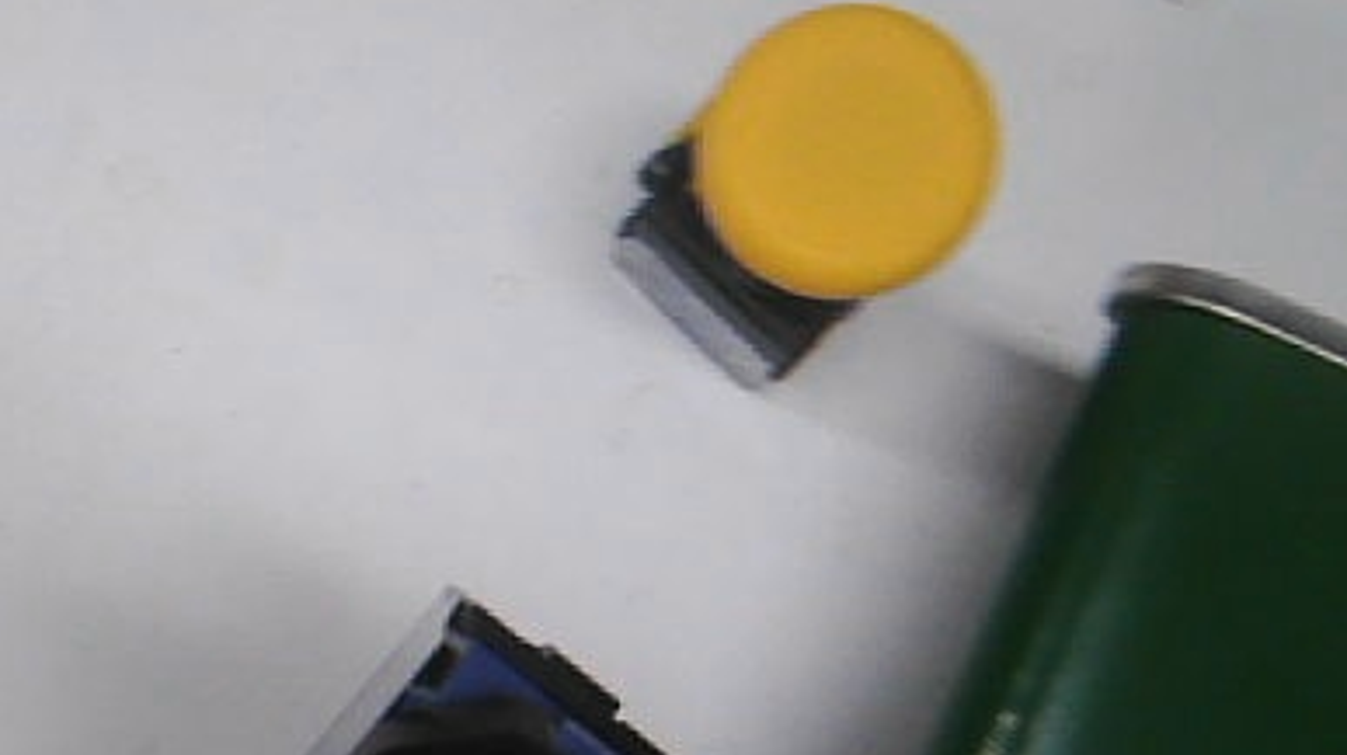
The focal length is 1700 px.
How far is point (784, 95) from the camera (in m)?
0.221
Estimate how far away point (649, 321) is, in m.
0.296
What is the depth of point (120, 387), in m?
0.294
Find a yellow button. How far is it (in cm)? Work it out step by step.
Pixel: (844, 140)
Edges: (741, 259), (955, 45)
Apparent size = √((955 − 741)² + (259 − 45)²) = 303 px
Real size ≈ 3.9 cm
Distance from the camera = focal length × real size ÷ apparent size = 1700 × 3.9 ÷ 303 = 21.9 cm
